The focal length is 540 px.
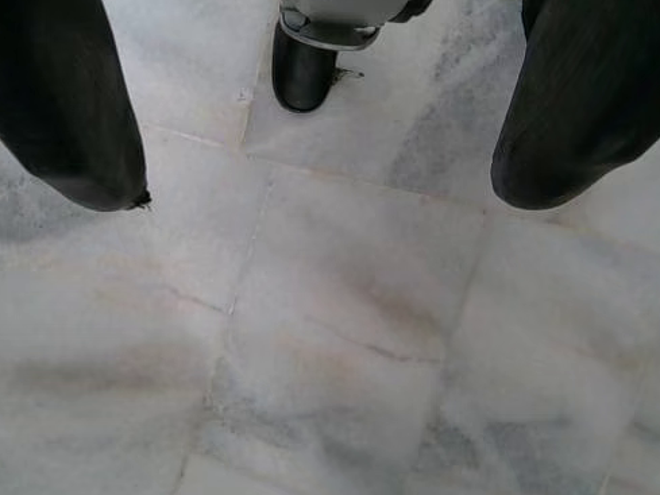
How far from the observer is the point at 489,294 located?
0.69 m

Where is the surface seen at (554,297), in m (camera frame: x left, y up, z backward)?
(-0.284, -0.064, -0.703)

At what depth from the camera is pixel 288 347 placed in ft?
2.16

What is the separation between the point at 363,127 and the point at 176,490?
50.7 cm

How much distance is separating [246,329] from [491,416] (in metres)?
0.34

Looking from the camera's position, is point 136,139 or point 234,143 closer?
point 136,139

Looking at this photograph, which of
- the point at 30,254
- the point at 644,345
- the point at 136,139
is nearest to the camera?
the point at 136,139

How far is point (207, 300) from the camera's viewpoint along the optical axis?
0.64m

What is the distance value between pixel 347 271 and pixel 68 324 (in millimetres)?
344

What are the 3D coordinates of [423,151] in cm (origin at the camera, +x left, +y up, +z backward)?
(-11.0, 11.4, -65.3)

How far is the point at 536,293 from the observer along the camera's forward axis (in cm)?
69.9

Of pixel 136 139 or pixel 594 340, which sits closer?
pixel 136 139

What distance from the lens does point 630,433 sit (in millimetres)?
748

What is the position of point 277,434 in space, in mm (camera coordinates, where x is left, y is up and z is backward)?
(67, -237, -669)

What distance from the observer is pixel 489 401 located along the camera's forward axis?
27.81 inches

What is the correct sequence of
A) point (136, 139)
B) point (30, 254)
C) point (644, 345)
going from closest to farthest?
point (136, 139) < point (30, 254) < point (644, 345)

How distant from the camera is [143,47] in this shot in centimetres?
59.6

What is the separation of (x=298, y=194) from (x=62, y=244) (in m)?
0.29

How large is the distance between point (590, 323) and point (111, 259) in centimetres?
61.0

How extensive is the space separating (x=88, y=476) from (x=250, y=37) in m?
0.57

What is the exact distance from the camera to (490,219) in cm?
67.7

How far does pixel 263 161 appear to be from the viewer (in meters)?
0.63
